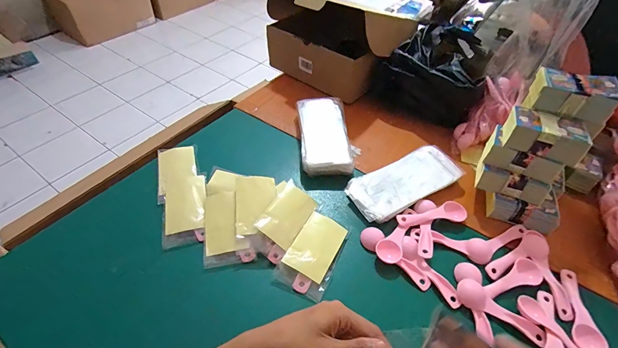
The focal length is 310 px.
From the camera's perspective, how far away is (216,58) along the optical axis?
2.396m

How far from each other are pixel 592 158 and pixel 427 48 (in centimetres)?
35.9

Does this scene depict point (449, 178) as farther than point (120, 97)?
No

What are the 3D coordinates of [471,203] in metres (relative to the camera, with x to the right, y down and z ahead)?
(0.272, 0.049, 0.525)

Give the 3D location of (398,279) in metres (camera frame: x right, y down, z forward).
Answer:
(0.124, 0.145, 0.434)

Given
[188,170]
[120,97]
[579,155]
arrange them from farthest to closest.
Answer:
[120,97] > [188,170] > [579,155]

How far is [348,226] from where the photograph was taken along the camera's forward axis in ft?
1.573

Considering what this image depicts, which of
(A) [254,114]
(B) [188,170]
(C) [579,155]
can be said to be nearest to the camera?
(C) [579,155]

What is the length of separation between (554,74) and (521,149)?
4.76 inches

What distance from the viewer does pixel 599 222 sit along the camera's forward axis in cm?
50.7

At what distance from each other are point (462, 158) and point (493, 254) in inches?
8.03

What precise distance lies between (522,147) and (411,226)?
0.190 m

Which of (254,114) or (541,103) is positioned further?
(254,114)

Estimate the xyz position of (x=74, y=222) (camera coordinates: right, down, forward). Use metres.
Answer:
(-0.331, 0.068, 0.448)

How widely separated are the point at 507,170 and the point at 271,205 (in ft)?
1.165

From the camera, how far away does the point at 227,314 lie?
0.410m

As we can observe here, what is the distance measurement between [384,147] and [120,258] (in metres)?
0.474

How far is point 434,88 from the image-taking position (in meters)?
0.635

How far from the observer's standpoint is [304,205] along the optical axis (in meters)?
0.480

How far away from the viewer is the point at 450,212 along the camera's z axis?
19.41 inches

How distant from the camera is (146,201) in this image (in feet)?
1.582

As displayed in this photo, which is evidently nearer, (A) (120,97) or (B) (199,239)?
(B) (199,239)

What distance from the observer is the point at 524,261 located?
442 mm
